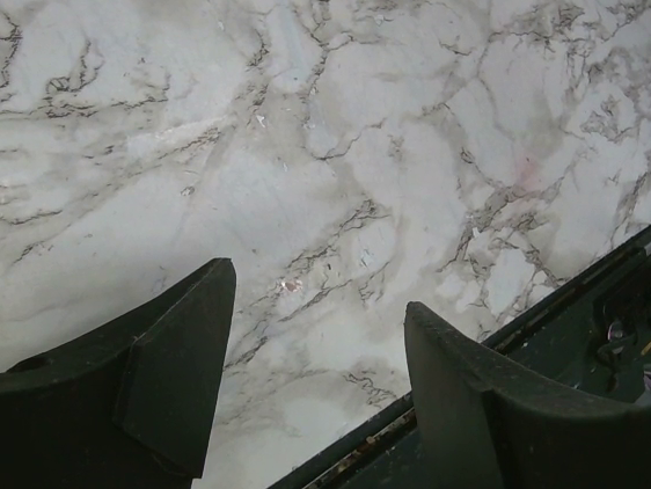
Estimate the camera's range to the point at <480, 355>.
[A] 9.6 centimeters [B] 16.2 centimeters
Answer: [A]
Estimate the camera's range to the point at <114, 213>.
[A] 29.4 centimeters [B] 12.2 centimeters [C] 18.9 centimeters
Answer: [C]
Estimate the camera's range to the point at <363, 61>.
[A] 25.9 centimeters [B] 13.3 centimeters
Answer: [A]
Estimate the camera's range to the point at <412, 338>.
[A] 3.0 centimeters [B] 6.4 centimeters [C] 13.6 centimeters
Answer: [C]
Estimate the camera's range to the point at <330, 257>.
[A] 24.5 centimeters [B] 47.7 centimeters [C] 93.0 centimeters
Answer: [A]
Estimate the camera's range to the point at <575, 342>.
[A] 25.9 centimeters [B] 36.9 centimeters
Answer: [B]
